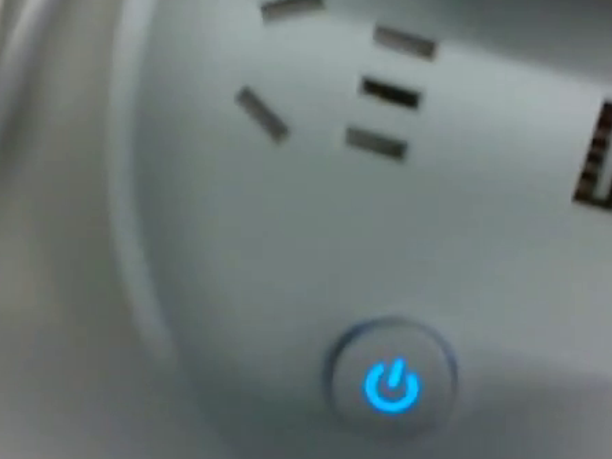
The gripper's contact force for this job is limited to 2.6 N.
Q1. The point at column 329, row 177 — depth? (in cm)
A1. 16.0

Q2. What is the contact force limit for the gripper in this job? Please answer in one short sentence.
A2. The contact force limit is 2.6 N.

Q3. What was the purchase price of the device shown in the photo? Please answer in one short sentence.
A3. The price of the device cannot be determined from the photo.

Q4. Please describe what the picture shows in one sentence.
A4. The picture shows a blurry close-up of a pale grey surface with several dark rectangular marks and a round button bearing an illuminated blue power symbol.

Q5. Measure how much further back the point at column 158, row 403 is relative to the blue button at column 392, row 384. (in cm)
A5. 3.1

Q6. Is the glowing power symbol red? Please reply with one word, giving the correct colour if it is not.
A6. Blue.

